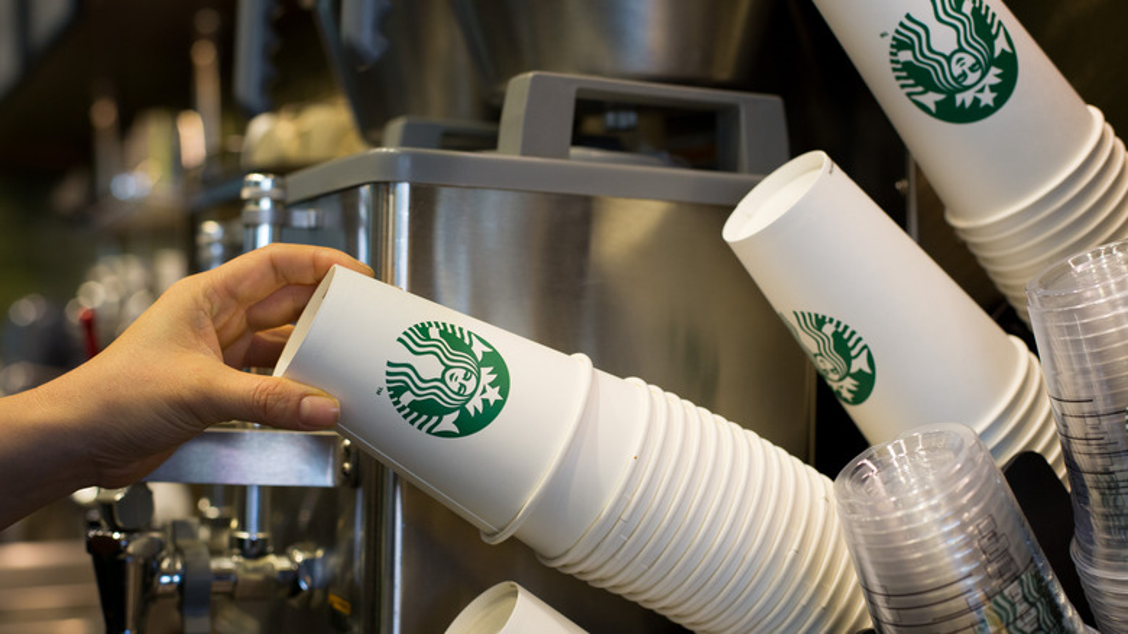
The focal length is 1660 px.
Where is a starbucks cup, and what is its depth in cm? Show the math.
Location: (440, 394)
Edge pixels: (301, 316), (564, 461)
Apparent size = √((564 - 301)² + (461 - 316)²) = 300 px
True size ≈ 14.7 cm
Depth = focal length × true size / apparent size = 1660 × 14.7 / 300 = 81.3 cm
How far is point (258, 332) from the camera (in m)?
0.97
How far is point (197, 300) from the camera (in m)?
0.89
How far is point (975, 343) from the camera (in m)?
0.87
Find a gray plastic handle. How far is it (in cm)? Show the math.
Location: (561, 91)
Edge pixels: (503, 106), (784, 129)
Apparent size = √((784 - 503)² + (129 - 106)²) = 282 px
True size ≈ 17.4 cm
Depth = focal length × true size / apparent size = 1660 × 17.4 / 282 = 102.4 cm
